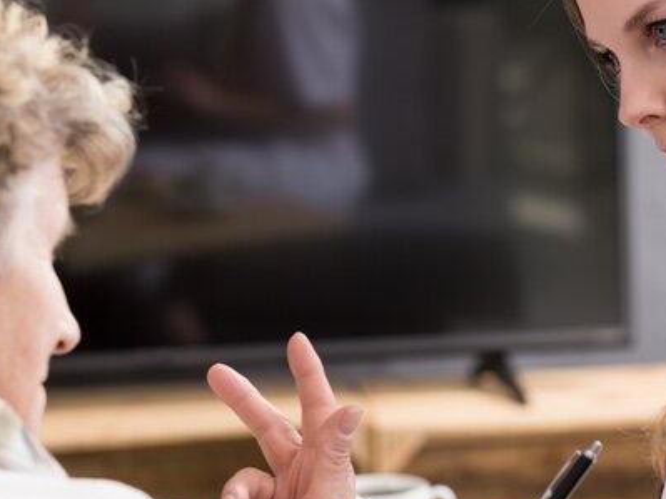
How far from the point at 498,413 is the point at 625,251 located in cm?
48

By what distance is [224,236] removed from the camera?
301 centimetres

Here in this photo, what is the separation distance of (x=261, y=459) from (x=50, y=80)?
2072 mm

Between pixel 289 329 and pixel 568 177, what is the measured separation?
660mm

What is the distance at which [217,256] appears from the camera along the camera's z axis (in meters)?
3.00

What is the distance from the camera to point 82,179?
3.58 feet

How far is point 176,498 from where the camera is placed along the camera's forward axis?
9.67ft

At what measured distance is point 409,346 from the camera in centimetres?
309

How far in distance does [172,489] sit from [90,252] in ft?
1.58

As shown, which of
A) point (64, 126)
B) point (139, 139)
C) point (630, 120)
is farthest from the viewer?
point (139, 139)

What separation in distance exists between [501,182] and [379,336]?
401 millimetres

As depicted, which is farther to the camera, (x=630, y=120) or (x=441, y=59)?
(x=441, y=59)

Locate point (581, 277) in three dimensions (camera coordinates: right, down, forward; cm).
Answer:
(52, 6, 317)

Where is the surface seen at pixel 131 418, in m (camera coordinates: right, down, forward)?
(-0.39, 0.32, 2.92)

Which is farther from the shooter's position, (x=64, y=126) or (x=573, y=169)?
(x=573, y=169)

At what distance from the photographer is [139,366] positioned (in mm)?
2995

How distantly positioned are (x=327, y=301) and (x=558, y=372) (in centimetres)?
57

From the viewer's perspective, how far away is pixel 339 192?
3064 millimetres

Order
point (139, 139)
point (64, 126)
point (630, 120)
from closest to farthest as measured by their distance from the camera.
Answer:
point (64, 126) < point (630, 120) < point (139, 139)

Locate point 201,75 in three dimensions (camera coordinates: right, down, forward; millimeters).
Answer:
(-256, -338, 2980)

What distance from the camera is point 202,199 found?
2.99m

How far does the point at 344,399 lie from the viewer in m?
3.11

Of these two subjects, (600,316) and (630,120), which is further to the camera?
(600,316)
